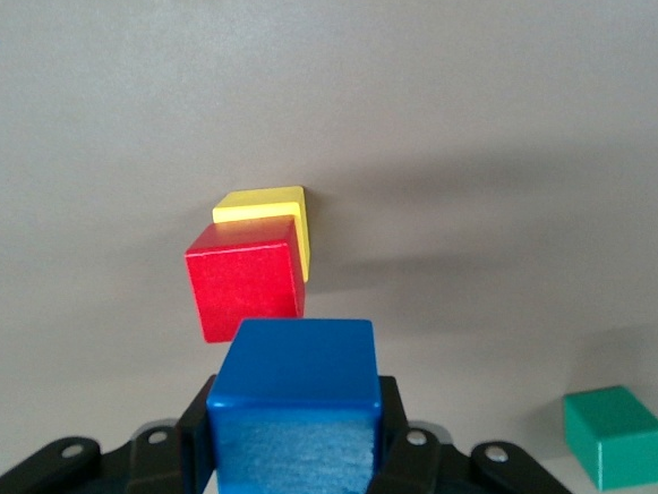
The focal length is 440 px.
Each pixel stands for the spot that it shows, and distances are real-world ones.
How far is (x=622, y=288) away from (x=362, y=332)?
0.837 ft

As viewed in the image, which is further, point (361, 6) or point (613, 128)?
point (613, 128)

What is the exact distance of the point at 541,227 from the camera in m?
0.301

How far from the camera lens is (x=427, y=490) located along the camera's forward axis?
0.301ft

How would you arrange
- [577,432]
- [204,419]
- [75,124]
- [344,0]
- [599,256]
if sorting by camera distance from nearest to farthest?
[204,419]
[344,0]
[75,124]
[599,256]
[577,432]

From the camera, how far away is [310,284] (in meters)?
0.314

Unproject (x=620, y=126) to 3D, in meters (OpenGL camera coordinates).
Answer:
(0.189, 0.079, -0.279)

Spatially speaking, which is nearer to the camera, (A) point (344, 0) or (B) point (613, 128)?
(A) point (344, 0)

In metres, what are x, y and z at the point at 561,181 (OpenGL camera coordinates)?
(0.156, 0.044, -0.291)

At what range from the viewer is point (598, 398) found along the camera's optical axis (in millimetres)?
339

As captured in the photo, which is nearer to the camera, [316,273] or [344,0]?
[344,0]

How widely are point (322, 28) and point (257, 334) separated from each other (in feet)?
0.632

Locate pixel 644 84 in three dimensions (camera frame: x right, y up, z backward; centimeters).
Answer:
(20.0, 10.3, -27.1)

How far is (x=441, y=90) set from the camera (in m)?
0.272

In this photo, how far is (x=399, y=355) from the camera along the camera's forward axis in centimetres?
33.4

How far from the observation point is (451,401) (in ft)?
1.144

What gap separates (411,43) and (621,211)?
0.185 meters

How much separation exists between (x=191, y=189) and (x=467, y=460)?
0.239m

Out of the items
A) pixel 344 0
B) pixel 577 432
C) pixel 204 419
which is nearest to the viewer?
pixel 204 419

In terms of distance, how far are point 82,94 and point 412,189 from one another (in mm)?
219

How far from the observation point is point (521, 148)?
0.284 m

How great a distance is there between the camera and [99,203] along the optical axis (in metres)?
0.294

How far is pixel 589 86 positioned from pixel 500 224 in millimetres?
102
